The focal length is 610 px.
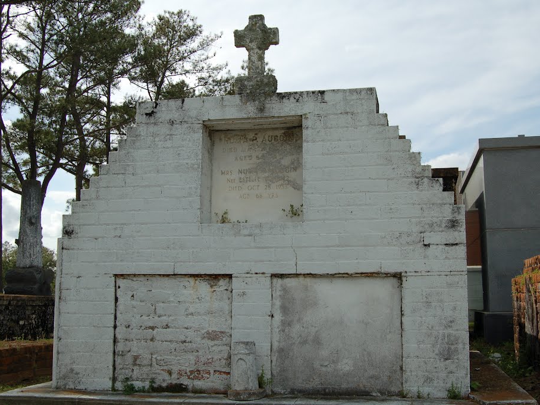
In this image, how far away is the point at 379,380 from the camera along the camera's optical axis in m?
7.50

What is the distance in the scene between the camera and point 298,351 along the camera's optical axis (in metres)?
7.71

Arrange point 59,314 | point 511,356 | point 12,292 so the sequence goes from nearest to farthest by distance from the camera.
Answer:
point 59,314 → point 511,356 → point 12,292

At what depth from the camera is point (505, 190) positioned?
11.2 m

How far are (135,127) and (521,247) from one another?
723 cm

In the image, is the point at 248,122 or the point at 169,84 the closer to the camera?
the point at 248,122

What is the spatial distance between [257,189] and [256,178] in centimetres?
16

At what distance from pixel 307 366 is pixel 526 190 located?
235 inches

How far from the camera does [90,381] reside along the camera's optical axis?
8085mm

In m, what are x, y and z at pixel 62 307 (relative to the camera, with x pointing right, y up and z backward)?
(-2.83, -1.43, -8.27)

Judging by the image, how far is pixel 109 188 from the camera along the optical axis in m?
8.40

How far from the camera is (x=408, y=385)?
7.37 meters

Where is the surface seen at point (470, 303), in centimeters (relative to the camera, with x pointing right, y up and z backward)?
(486, -244, -1469)

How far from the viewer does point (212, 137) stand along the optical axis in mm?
8724

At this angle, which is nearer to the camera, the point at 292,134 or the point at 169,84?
the point at 292,134

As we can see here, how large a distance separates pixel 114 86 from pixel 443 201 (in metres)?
15.6

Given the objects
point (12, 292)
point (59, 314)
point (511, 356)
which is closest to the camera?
point (59, 314)

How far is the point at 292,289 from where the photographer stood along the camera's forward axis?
308 inches

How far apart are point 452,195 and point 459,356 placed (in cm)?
196

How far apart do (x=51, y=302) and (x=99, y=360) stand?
26.6ft

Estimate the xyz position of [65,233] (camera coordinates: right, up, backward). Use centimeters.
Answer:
(-284, -43, -842)

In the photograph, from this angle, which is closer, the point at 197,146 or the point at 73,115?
the point at 197,146

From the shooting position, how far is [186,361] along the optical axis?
7917 mm
